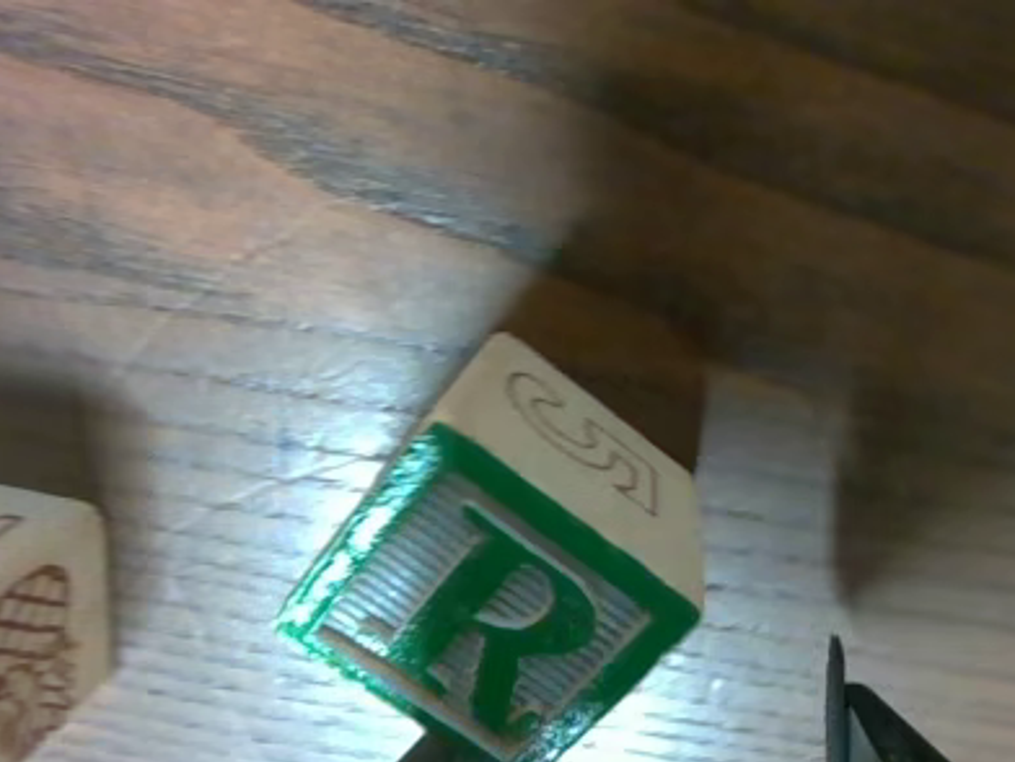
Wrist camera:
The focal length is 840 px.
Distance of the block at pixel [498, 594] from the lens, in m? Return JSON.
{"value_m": 0.074}
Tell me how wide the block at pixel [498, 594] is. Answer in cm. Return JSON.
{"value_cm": 2.9}
